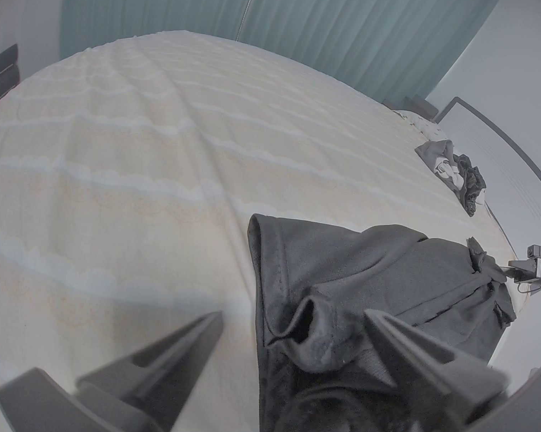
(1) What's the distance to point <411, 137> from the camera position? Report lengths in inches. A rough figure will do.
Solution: Maybe 28 in.
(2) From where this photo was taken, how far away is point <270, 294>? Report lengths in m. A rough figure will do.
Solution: That's 0.11 m.
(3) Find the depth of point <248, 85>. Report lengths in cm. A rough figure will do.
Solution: 32 cm.
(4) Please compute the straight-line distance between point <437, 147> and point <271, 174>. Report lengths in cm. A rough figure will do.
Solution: Straight line: 69 cm.
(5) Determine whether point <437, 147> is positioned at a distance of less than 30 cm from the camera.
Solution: No
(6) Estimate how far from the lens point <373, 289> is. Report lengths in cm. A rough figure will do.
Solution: Estimated at 13 cm.
